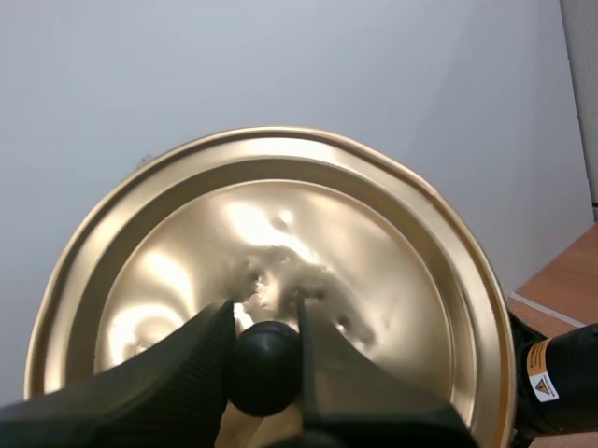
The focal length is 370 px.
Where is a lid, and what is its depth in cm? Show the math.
Position in the image: (268, 218)
Edges: (64, 251), (501, 299)
Size in the image = sqrt((501 - 64)^2 + (299 - 251)^2) = 440 px
True size: about 15.7 cm
Depth = focal length * true size / size in the image = 370 * 15.7 / 440 = 13.2 cm
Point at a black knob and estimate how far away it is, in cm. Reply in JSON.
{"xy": [263, 373], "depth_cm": 10.8}
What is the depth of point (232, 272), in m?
0.136
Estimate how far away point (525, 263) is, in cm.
70.1
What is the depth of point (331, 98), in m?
0.448
